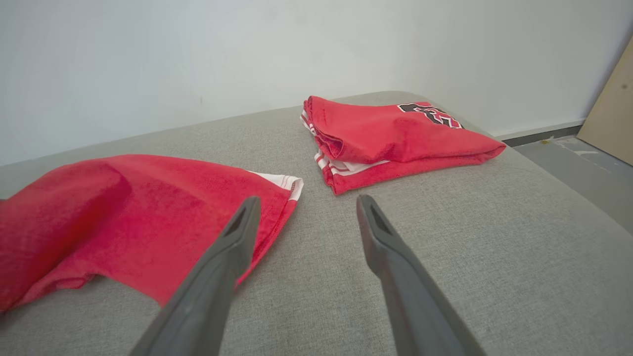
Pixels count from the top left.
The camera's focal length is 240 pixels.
What's the camera's distance to the spot at x=269, y=296 in cm? A rough figure will do.

18

Okay, the spot at x=114, y=214 versus the spot at x=259, y=288: which one's closer to the camera?

spot at x=259, y=288

Could you tell me how far apart the spot at x=259, y=288 and the spot at x=345, y=325 really are in cm? A rough figure will do.

7

Roughly how much farther back than the spot at x=423, y=287 is the spot at x=430, y=224 in cm? A rough figure will do.

15

ok so the spot at x=292, y=182 and the spot at x=345, y=325, which one is further away from the camera in this shot

spot at x=292, y=182

